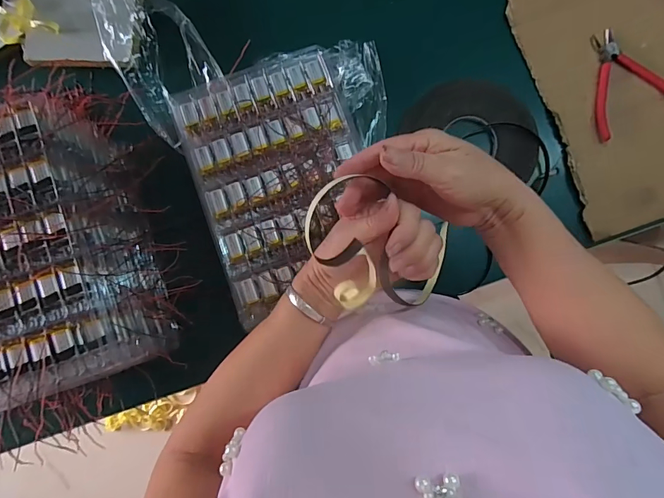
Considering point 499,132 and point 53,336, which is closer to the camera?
point 53,336

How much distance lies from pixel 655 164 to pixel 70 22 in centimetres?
87.6

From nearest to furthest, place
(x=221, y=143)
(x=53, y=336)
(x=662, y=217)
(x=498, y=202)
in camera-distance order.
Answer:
(x=498, y=202) < (x=53, y=336) < (x=221, y=143) < (x=662, y=217)

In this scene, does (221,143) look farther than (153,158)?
No

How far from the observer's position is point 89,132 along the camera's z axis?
0.511 m

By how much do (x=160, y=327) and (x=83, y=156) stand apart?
25.2 cm

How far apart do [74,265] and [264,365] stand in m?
0.238

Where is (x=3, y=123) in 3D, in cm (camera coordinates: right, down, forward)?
(-35.6, -13.6, 41.1)

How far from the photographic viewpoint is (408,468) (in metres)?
0.217

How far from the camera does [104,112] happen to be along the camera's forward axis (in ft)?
1.931

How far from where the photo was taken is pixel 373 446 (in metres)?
0.228

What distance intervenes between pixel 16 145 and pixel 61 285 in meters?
0.160

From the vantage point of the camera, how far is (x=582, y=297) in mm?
339

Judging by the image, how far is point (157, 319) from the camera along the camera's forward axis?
22.34 inches

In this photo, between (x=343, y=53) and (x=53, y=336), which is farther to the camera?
(x=343, y=53)

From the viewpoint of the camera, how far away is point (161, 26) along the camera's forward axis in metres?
0.585

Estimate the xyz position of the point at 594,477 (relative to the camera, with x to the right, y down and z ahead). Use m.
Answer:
(0.116, 0.101, 0.193)

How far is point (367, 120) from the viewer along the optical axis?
609mm

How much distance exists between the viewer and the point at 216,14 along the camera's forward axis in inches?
24.88

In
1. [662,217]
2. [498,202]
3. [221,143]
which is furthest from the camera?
[662,217]

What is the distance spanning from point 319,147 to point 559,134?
0.357 meters

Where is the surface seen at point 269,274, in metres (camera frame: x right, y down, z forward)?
(-0.081, 0.031, 0.509)
